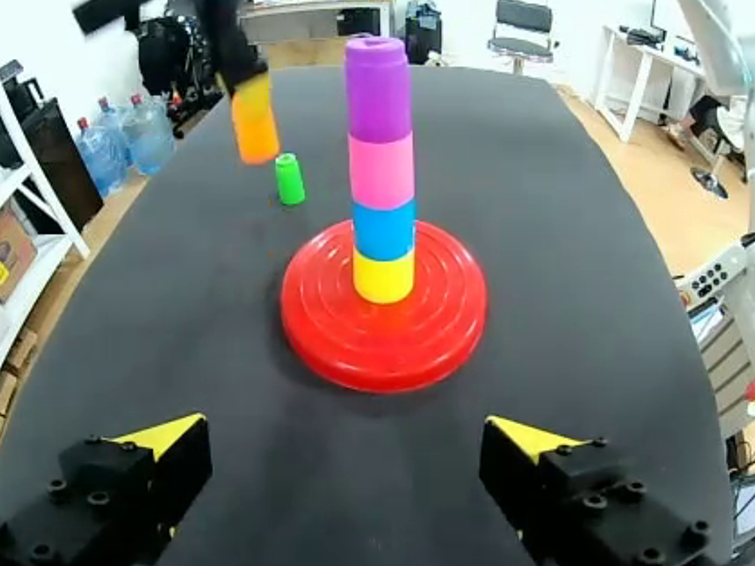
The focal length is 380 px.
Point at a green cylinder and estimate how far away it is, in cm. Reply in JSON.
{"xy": [287, 179], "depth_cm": 39.7}
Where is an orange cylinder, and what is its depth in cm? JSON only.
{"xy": [256, 125], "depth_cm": 26.9}
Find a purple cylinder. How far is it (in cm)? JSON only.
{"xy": [379, 89], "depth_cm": 18.0}
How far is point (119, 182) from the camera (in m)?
1.77
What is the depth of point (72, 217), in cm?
150.2
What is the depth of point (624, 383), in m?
0.24
